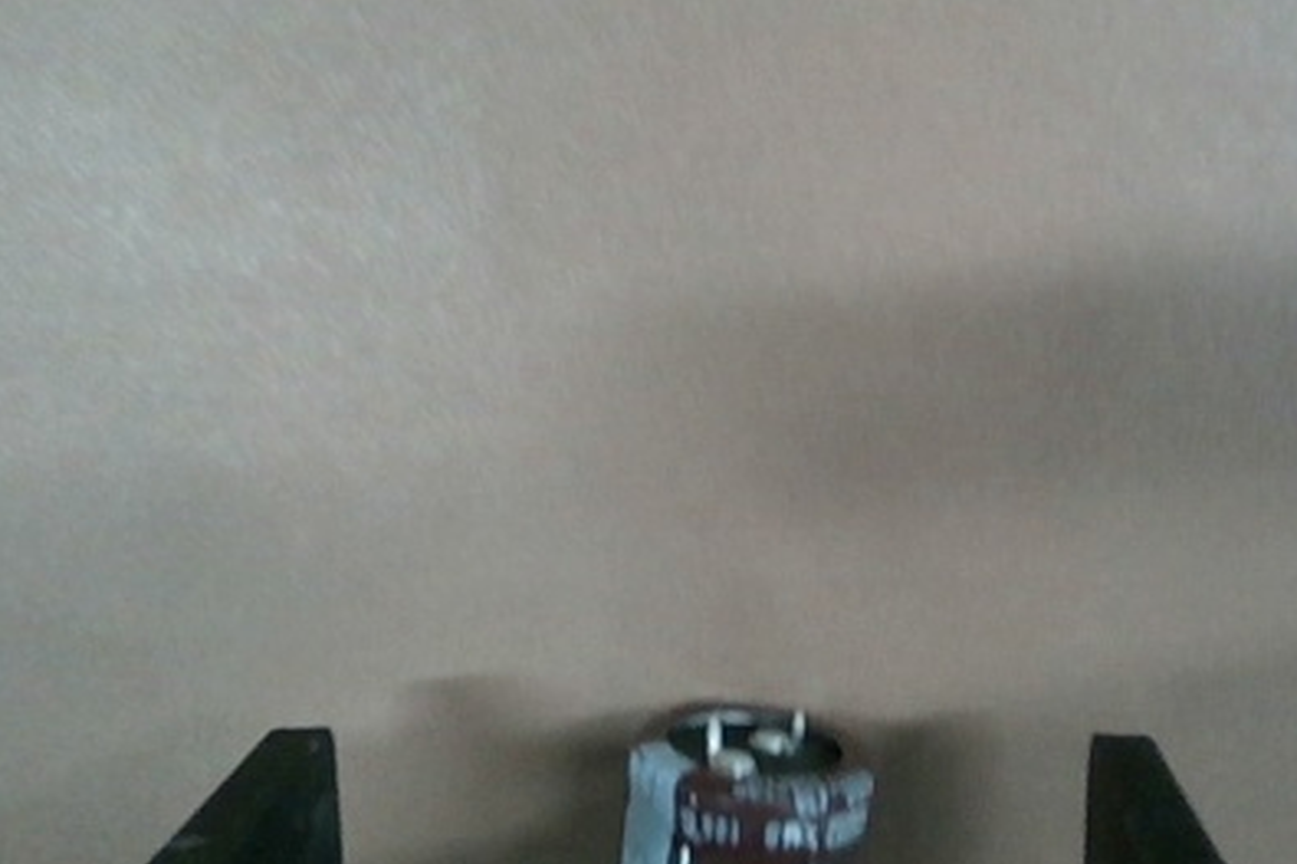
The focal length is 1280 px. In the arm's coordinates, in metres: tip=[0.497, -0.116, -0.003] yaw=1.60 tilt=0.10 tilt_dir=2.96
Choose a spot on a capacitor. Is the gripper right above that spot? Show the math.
Capacitor: at (750, 799)
Spot straight below the gripper: (712, 804)
Error right in the picture ≈ 0.006 m
Error up in the picture ≈ 0.009 m
Picture right, in the arm's axes = (cos(yaw), sin(yaw)) = (cos(1.60), sin(1.60)) = (-0.029, 1.000)
Picture up, in the arm's axes = (-sin(yaw), cos(yaw)) = (-1.000, -0.029)
Move = error right × picture right + error up × picture up = 0.006 × (-0.029, 1.000) + 0.009 × (-1.000, -0.029) = (-0.009, 0.006) m
Goal = tip + move = (0.497, -0.116) + (-0.009, 0.006) = (0.488, -0.110) m
Length of the move = √((-0.009)² + 0.006²) = 0.011 m
Lined up (within 0.02 m)? 0.011 < 0.02, so yes
